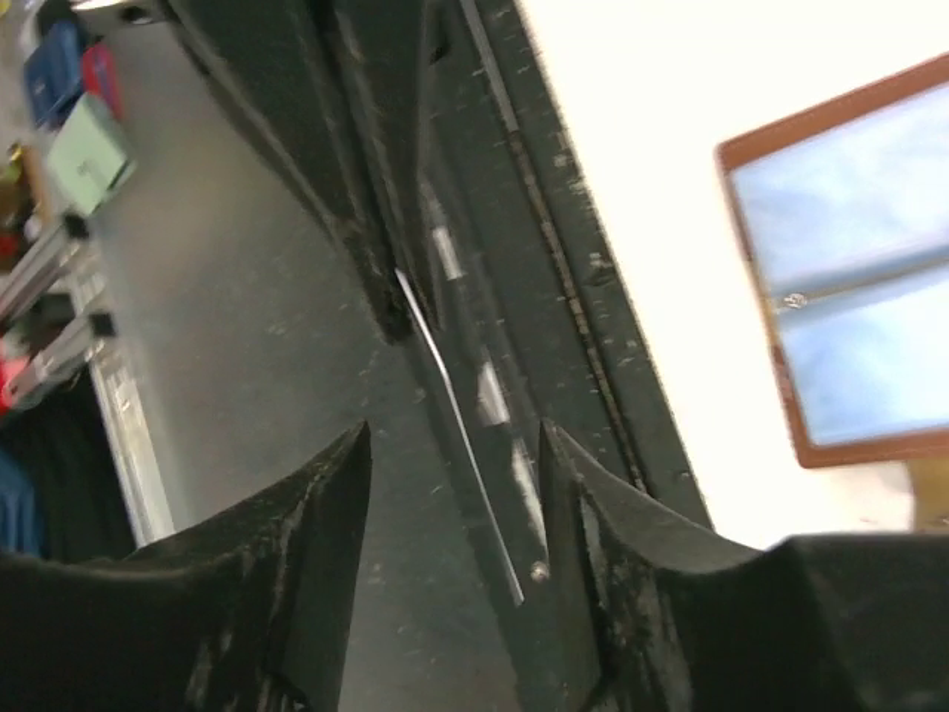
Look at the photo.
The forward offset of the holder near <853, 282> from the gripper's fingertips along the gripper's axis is 102 mm.
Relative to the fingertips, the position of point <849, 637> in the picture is lower.
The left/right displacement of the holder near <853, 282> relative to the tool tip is 168 mm to the right.
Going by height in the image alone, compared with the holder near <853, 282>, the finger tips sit lower.
